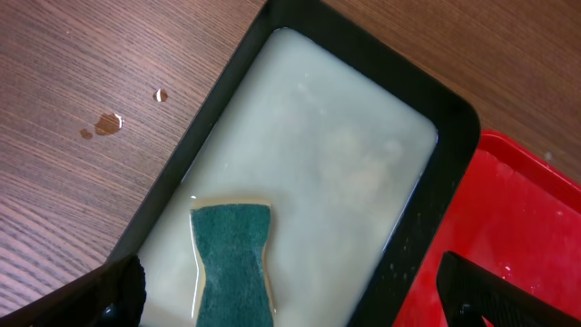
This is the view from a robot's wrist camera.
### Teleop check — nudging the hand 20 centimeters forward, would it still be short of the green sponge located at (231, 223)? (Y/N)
N

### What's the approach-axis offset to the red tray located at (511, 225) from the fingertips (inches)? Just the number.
5.8

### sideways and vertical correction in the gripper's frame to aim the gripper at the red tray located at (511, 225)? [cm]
20.5 to the right, then 9.8 down

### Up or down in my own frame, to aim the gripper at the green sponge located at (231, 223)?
down

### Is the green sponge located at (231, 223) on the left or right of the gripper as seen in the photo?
left

